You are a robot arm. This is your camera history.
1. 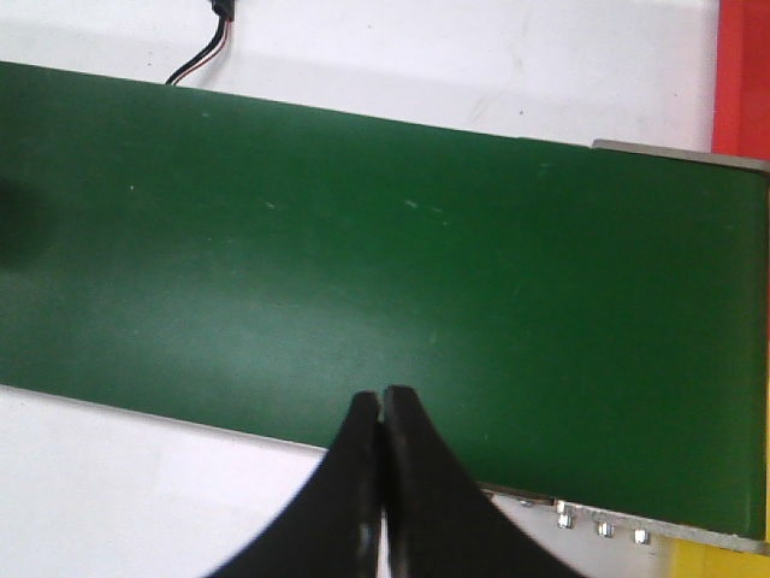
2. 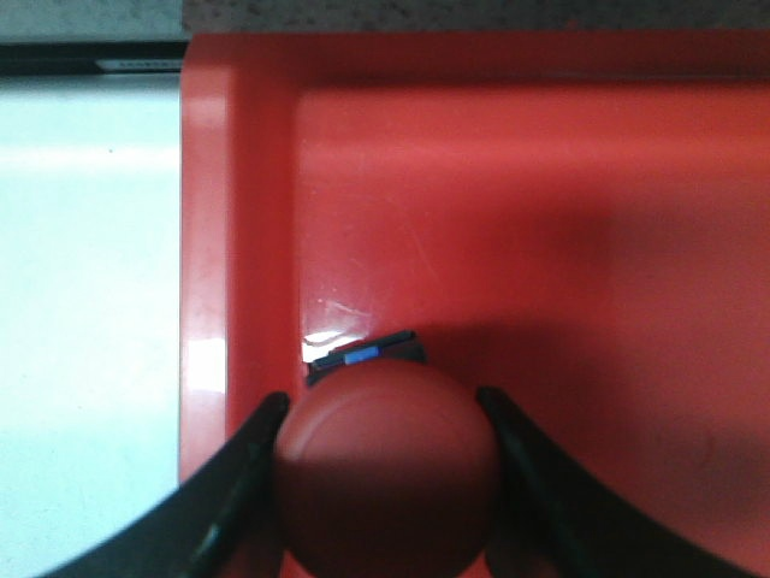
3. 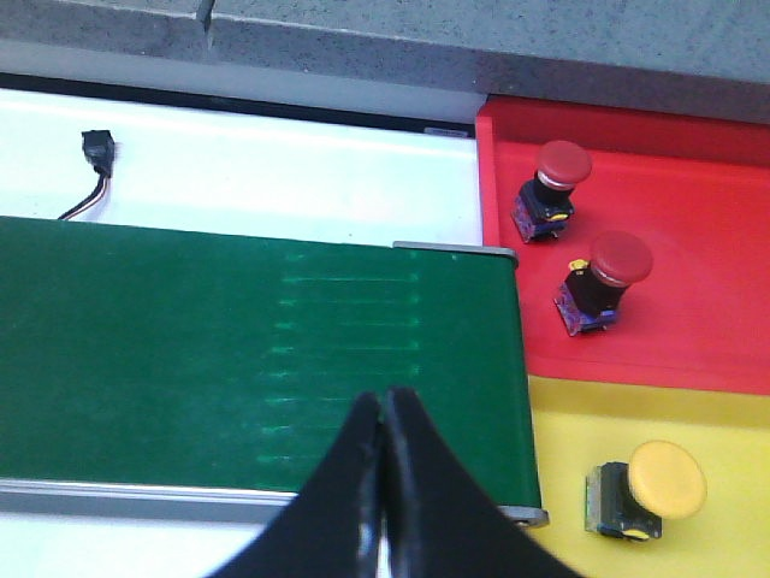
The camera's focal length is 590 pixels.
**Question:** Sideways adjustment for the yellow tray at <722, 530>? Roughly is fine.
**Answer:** right: 20 centimetres

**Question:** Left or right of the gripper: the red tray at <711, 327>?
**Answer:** right

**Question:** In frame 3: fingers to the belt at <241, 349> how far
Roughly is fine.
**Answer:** 22 centimetres

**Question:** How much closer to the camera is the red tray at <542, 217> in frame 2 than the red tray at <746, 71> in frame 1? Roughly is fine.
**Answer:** 17 centimetres

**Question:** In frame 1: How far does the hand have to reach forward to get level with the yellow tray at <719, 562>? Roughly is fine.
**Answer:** 11 centimetres

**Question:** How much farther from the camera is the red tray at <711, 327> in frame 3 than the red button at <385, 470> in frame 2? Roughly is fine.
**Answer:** 34 centimetres

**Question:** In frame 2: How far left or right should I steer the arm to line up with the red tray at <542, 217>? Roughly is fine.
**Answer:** right: 4 centimetres

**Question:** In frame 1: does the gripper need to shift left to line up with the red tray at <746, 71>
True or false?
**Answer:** false

